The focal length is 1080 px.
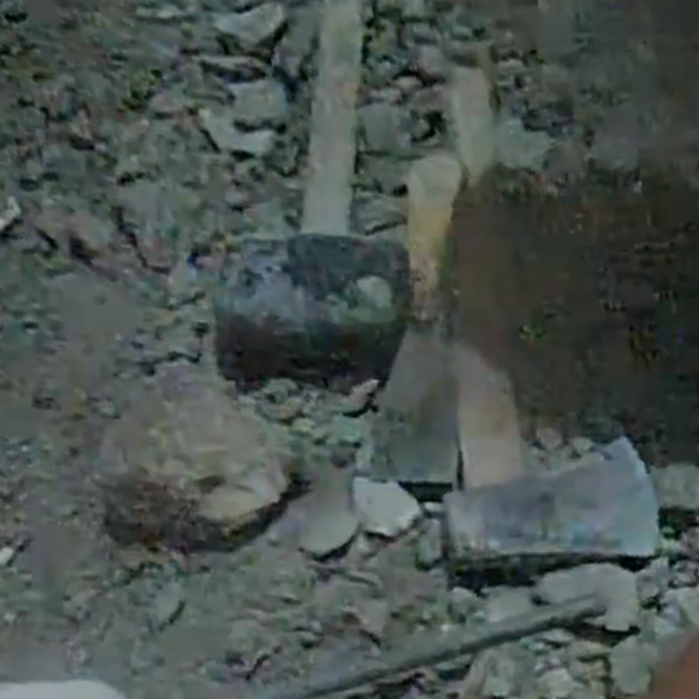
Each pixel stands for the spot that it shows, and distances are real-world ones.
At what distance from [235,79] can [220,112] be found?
0.027 m

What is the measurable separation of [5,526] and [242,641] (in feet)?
0.464

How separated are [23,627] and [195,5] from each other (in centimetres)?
43.0

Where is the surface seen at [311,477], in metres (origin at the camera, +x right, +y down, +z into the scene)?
(-0.018, 0.062, 0.525)

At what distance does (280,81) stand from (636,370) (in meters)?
0.304

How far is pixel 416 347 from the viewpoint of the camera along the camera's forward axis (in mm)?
532

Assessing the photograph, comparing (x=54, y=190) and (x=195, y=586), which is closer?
(x=195, y=586)

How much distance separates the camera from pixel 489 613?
48.5cm

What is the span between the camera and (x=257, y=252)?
55.4 cm

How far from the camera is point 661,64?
704 millimetres

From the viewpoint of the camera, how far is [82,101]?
0.711 m

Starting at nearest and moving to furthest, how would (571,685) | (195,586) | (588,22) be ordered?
(571,685)
(195,586)
(588,22)

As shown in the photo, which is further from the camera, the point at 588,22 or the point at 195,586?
the point at 588,22

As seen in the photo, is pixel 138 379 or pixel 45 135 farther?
pixel 45 135

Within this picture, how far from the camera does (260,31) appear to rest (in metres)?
0.720

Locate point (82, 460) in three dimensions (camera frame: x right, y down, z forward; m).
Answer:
(-0.135, 0.057, 0.570)

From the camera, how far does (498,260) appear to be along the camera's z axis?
1.836 ft

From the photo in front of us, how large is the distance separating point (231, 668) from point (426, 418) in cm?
14.7

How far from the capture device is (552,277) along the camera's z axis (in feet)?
1.841

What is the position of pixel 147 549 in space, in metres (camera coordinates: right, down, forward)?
(-0.099, 0.100, 0.545)

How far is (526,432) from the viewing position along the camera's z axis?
0.522 m

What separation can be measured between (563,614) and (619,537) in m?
0.044

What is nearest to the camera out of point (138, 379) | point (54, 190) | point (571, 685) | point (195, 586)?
point (571, 685)
